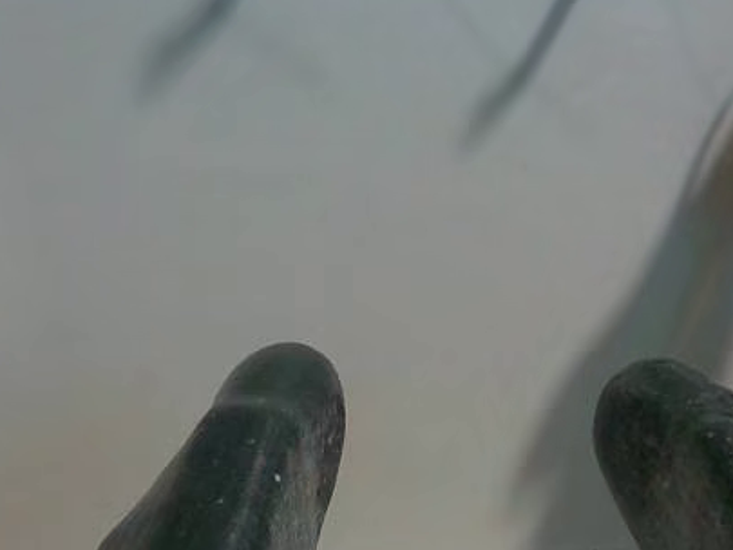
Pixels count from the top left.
Input: From the camera's viewpoint, is the spot at (129, 89) closer in than the spot at (420, 286)? Return a boolean.
Output: True
Input: The spot at (440, 321) or the spot at (466, 523): which one is farther away from the camera?
Output: The spot at (466, 523)
Input: What's the difference between how far the spot at (710, 283) is and how far the spot at (19, 516) is from the camera?
Output: 0.026 meters
Input: Give an estimate of the distance between the spot at (420, 286) and the spot at (710, 283).
Output: 0.084 meters
Input: What distance separates the spot at (129, 89) from the spot at (440, 321)?
Output: 0.084 meters
Input: Quick check: how far is the spot at (19, 516) from the spot at (466, 523)?
Output: 0.115 meters
Input: I need to know: is the spot at (328, 136) over 0.1 meters from the camera? Return a boolean.
Output: True
